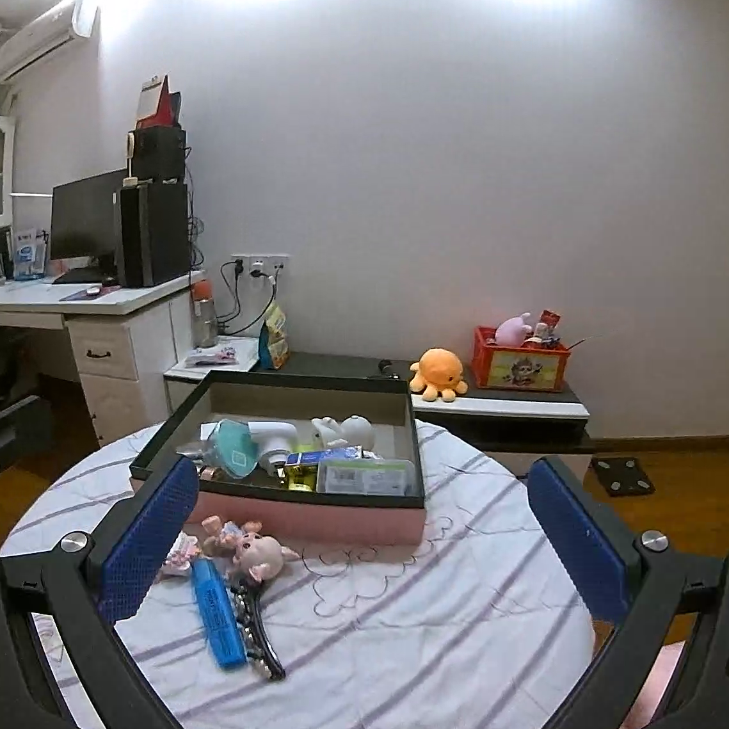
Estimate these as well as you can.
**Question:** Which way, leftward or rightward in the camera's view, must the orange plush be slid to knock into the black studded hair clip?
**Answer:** Leftward.

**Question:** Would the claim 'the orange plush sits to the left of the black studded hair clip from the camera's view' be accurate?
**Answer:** No.

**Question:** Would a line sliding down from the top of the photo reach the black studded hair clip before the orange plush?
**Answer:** No.

